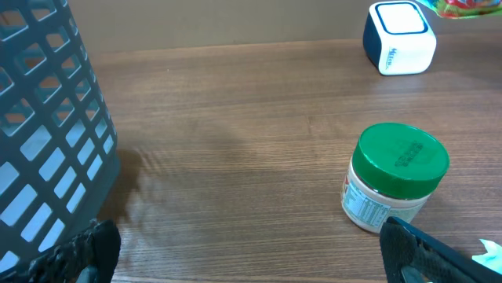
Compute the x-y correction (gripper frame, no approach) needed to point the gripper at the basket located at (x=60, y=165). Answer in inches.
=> 6.1in to the left, then 1.4in down.
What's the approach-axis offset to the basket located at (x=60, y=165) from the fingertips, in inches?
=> 4.1in.
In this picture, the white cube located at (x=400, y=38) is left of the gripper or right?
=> Right.
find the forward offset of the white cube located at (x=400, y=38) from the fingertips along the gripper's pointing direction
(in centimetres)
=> 37.5cm.
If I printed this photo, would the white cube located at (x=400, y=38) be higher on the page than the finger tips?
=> Yes.
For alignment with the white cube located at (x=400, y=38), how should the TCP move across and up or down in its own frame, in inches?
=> 9.6in to the right, then 1.7in up.
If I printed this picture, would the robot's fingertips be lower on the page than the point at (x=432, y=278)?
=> No.
